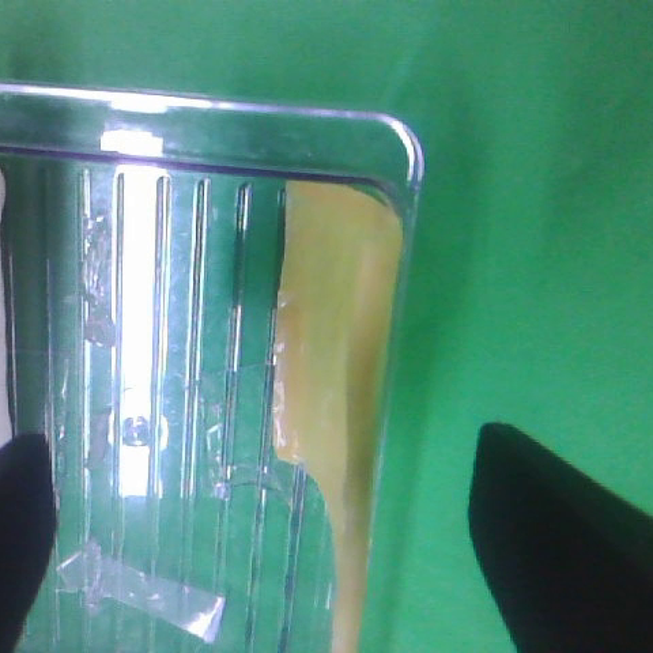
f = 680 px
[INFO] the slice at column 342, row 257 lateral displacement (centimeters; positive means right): 2
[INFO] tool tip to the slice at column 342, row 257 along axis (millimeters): 55
